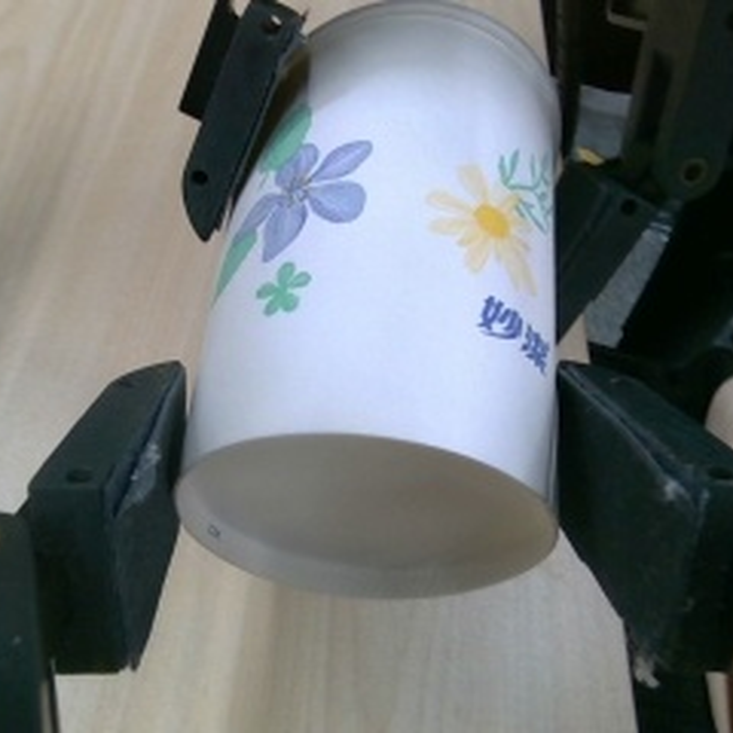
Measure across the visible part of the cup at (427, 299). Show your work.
Actual size ≈ 4.4 cm
Edges: (215, 299), (554, 299)
Size in the image = 554 - 215 = 339 px
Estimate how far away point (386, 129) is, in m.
0.09
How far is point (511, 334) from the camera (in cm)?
7.7
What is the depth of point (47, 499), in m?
0.07
